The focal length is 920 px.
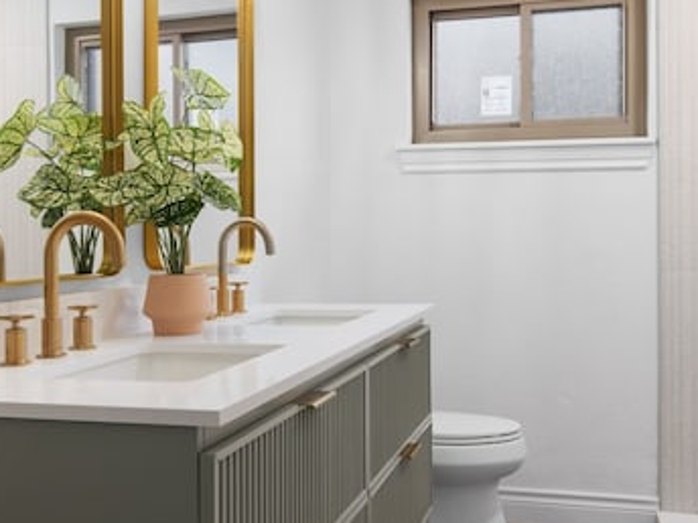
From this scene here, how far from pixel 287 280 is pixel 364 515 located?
1.33 metres

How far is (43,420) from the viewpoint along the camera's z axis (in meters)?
1.19

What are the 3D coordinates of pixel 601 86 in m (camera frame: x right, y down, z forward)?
(0.97, -0.67, 3.51)

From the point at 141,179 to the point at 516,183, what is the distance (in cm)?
200

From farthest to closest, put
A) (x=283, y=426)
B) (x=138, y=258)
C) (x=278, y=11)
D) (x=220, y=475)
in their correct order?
(x=278, y=11) > (x=138, y=258) > (x=283, y=426) > (x=220, y=475)

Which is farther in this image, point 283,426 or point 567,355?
point 567,355

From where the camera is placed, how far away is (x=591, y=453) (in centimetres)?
343

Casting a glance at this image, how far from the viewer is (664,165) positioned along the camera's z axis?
10.9ft

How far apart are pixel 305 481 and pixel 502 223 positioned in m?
2.14

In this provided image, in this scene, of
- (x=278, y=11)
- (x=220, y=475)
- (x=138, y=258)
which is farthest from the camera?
(x=278, y=11)

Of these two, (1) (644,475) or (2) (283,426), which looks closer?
(2) (283,426)

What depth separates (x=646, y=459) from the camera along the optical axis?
338 centimetres

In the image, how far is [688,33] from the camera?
328cm

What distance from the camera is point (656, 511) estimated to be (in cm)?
336

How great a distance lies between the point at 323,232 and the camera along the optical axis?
3.59m

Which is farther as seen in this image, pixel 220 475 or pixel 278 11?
pixel 278 11

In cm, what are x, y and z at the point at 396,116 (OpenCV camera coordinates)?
(19, -58, 364)

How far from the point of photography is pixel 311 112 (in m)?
3.44

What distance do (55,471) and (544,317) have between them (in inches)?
100

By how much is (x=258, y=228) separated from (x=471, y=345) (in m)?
1.36

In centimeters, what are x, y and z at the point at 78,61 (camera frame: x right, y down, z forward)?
(-55, -41, 185)

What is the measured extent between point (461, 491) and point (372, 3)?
1908 millimetres

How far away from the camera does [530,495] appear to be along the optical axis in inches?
137
